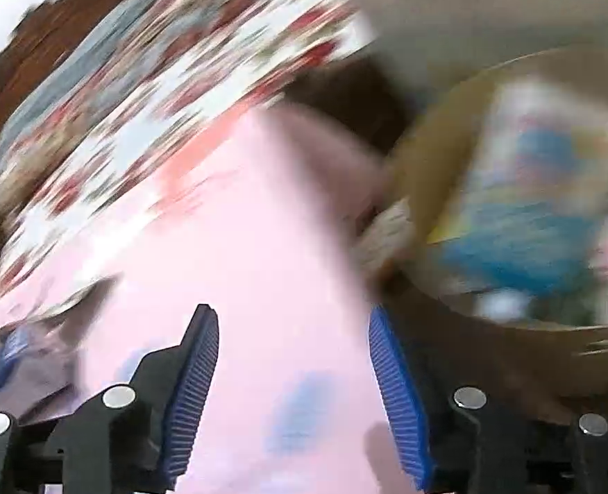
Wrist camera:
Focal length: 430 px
The camera sees the spot at (483, 445) at a depth of 6.4 cm.
From the spot at (547, 25) to the spot at (471, 39) it is 9.0 cm.
The distance from the camera to the spot at (547, 25) is 24.6 cm.
